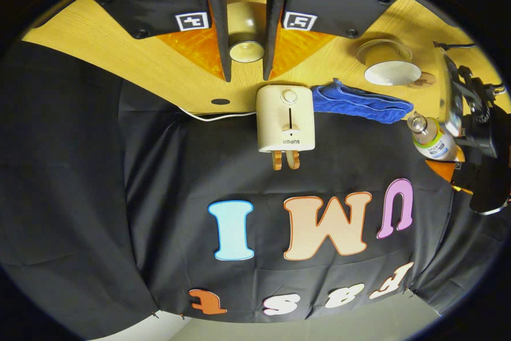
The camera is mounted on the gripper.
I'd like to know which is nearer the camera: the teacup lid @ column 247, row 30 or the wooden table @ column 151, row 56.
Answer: teacup lid
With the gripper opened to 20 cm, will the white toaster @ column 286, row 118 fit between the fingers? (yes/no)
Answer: Yes.
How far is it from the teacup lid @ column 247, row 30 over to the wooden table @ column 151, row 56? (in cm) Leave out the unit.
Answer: 23.2
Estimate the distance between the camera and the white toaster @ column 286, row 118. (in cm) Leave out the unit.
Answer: 40.2
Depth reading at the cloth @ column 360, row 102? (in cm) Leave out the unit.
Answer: 41.3
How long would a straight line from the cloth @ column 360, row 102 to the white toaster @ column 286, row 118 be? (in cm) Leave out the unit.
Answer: 23.1
